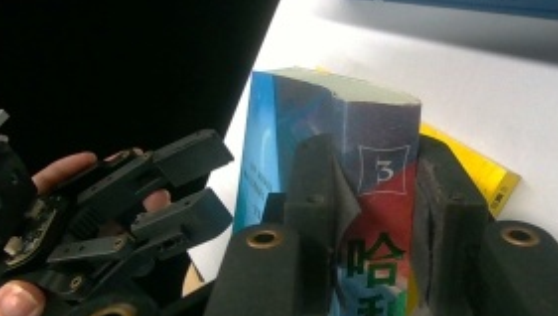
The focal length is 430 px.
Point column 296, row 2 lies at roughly 360 mm from the camera.
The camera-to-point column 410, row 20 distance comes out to 248 mm.
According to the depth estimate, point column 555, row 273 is 58 mm from the camera.
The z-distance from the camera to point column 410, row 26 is 247 mm.
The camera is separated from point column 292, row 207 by 74 mm.
